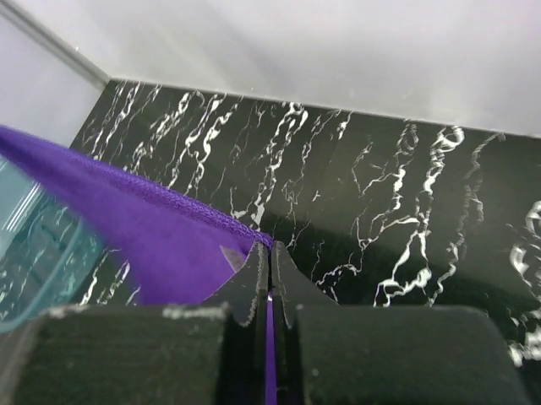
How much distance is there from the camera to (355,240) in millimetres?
390

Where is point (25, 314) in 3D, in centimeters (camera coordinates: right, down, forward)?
(-35.6, 15.6, 46.9)

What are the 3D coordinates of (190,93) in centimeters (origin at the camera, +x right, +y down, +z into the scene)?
(-15.5, -21.1, 61.6)

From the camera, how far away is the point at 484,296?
1.044 ft

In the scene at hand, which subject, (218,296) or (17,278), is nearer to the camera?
(218,296)

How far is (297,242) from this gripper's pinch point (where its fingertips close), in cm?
27.3

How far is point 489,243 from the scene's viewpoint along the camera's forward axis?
13.08 inches

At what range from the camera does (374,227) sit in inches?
15.20

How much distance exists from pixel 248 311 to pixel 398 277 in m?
0.32

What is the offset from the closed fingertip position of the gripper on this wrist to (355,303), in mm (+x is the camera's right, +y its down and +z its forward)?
(92, 88, 216)

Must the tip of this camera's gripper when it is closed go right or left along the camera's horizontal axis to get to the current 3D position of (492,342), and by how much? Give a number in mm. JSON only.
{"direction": "right", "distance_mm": 23}

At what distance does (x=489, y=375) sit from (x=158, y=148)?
0.62m

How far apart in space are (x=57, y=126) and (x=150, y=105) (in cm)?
25.7

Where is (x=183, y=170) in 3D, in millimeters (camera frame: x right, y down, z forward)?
(-151, -60, 551)

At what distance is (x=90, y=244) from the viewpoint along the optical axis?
0.55m

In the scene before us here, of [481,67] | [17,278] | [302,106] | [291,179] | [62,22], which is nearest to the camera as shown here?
[481,67]

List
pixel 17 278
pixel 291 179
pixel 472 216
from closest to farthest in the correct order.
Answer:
pixel 472 216 < pixel 291 179 < pixel 17 278

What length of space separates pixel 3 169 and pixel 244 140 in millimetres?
519

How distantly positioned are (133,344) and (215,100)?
590mm

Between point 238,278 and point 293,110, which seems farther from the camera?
point 293,110

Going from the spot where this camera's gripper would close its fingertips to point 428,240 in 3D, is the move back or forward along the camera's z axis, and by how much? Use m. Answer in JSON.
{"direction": "forward", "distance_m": 0.208}

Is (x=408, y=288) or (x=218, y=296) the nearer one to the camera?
(x=218, y=296)

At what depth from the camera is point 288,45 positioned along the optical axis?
38.5cm

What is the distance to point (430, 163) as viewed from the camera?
15.20 inches

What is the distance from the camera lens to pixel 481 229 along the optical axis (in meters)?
0.34

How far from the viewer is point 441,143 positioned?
389mm

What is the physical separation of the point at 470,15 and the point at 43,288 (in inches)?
24.05
